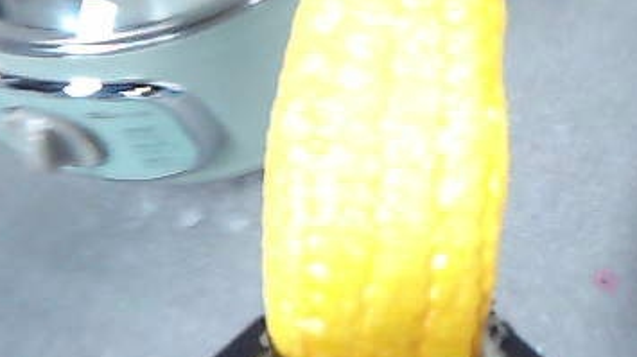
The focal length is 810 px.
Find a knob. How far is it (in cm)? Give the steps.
Pixel: (47, 139)
Endpoints: (4, 129), (104, 158)
Span in pixels = √((104 - 4)² + (158 - 129)²) = 104 px
Real span ≈ 4.1 cm
Depth = focal length · real span / span in pixels = 810 · 4.1 / 104 = 31.9 cm
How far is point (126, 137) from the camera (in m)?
0.325
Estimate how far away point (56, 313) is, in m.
0.392
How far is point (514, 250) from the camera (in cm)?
38.3
